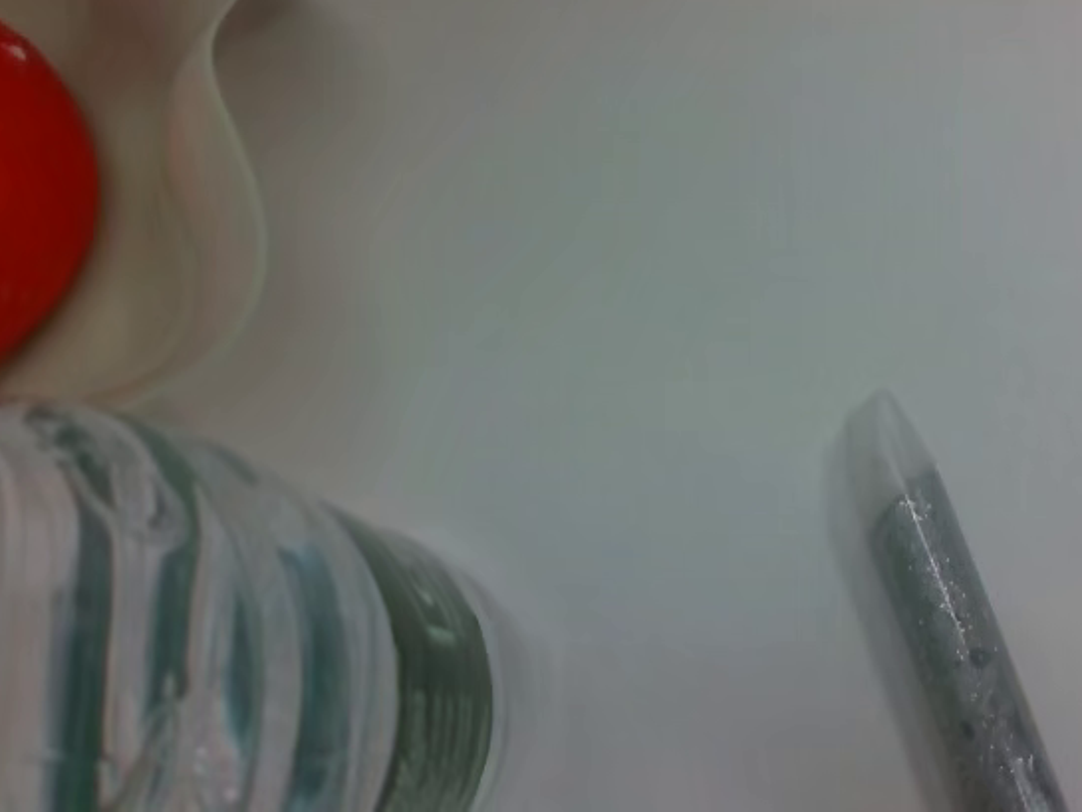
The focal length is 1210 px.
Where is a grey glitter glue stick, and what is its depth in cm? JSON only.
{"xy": [953, 644], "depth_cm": 20.6}
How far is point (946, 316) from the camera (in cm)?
22.3
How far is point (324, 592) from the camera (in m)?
0.126
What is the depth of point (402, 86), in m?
0.254
